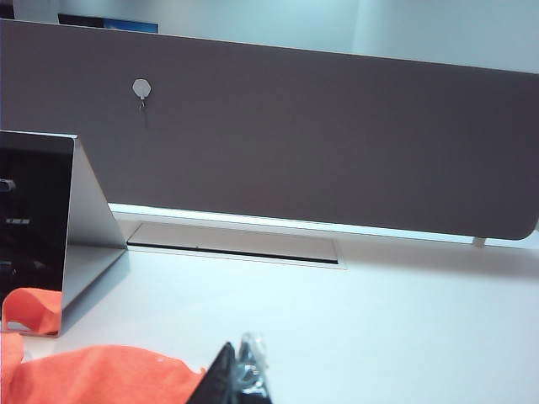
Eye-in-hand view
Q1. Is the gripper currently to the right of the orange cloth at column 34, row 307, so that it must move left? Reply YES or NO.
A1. YES

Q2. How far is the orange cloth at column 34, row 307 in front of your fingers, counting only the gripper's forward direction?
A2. 245 millimeters or so.

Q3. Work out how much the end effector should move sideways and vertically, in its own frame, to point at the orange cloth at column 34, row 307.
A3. Shift 271 millimeters left and 254 millimeters down.

